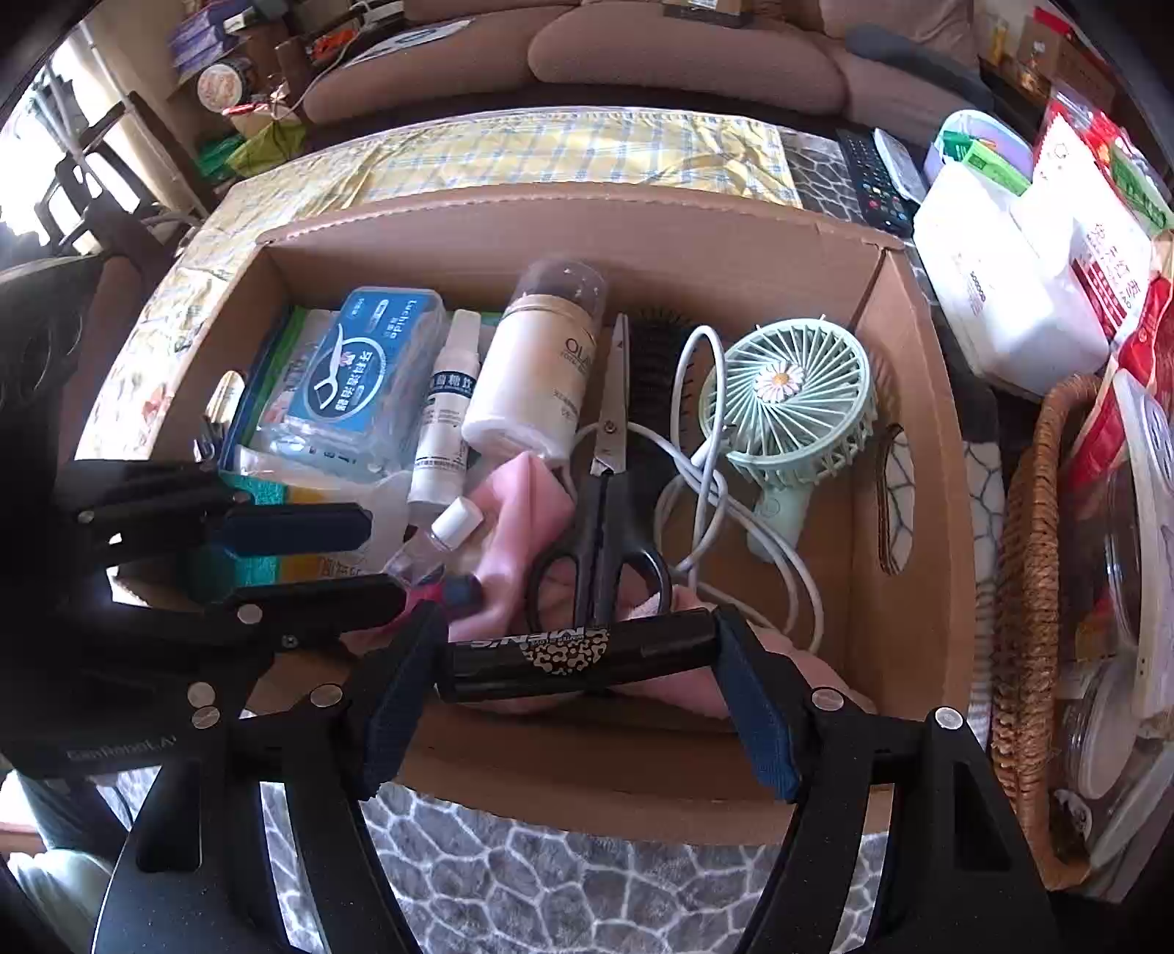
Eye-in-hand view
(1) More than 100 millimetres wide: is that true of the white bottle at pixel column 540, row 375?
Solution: no
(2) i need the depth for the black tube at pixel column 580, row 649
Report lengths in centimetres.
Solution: 10.1 centimetres
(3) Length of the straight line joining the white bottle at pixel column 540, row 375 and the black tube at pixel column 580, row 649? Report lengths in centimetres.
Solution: 11.2 centimetres
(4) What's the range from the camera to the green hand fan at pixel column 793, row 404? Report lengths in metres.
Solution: 0.167 metres
